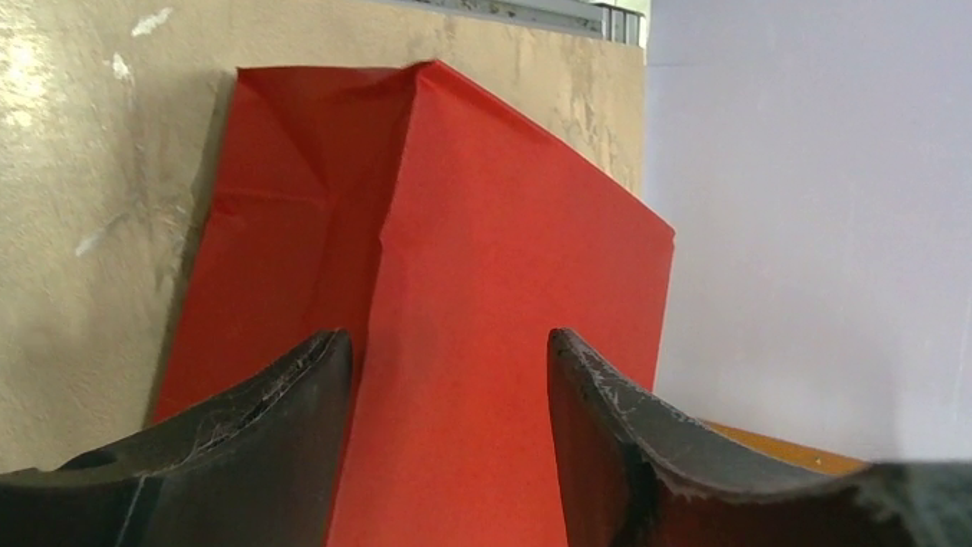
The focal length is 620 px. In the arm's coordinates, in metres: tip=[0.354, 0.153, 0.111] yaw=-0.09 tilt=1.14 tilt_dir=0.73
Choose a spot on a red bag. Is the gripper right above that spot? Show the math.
Red bag: pixel (417, 226)
Where the gripper would land: (399, 329)
Gap right in the picture ~ 0.006 m
Gap up in the picture ~ 0.026 m
Picture right, in the arm's axes = (cos(yaw), sin(yaw)) = (cos(-0.09), sin(-0.09)) = (0.996, -0.090)
Picture up, in the arm's axes = (-sin(yaw), cos(yaw)) = (0.090, 0.996)
Move = gap right * picture right + gap up * picture up = 0.006 * (0.996, -0.090) + 0.026 * (0.090, 0.996) = (0.008, 0.025) m
Target = tip + move = (0.354, 0.153) + (0.008, 0.025) = (0.362, 0.178) m
Distance to move = sqrt(0.008**2 + 0.025**2) = 0.026 m
Lined up (within 0.02 m)? 0.026 >= 0.02, so no
